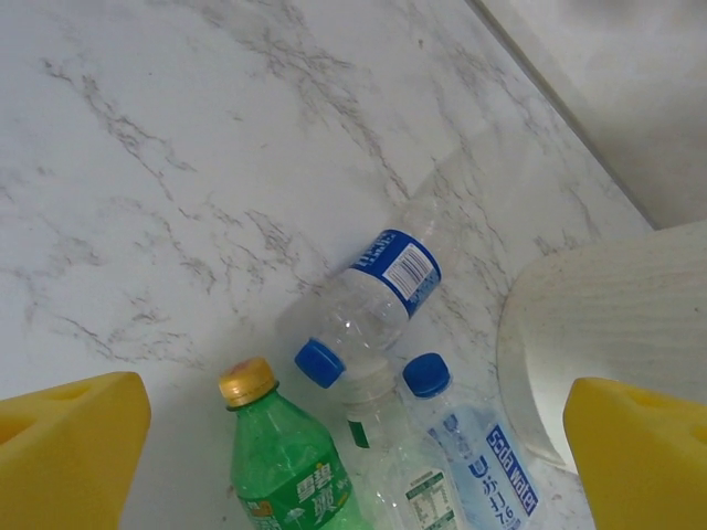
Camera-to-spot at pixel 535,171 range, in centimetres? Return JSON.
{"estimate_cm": 47.3}
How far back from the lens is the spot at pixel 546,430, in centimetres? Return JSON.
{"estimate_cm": 36.8}
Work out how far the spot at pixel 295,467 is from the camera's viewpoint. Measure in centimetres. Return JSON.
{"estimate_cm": 23.5}
